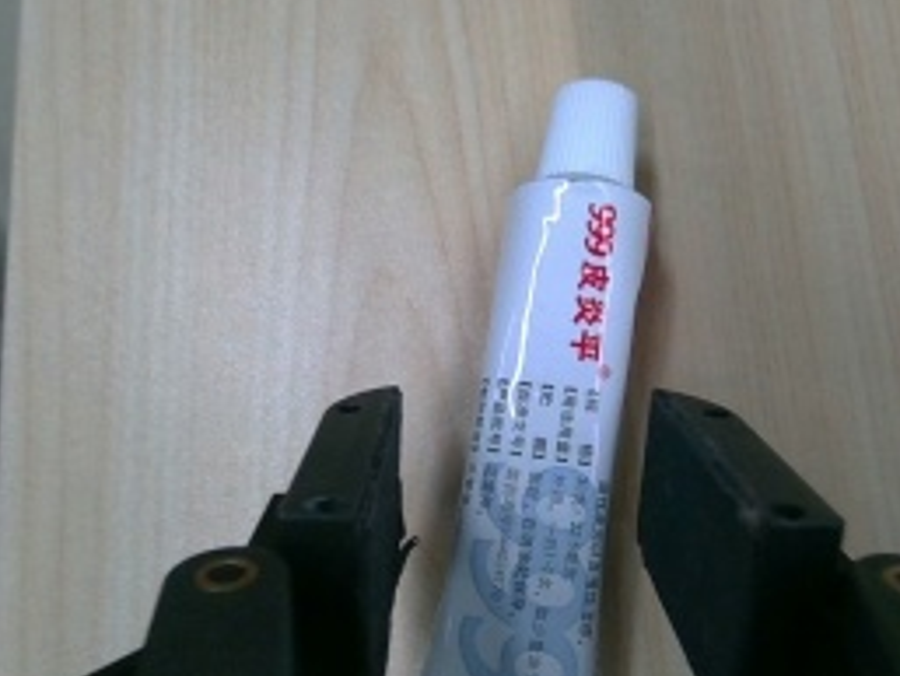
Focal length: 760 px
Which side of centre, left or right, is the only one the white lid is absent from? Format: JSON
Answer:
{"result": "left"}
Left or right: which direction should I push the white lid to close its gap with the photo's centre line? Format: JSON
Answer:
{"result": "left"}
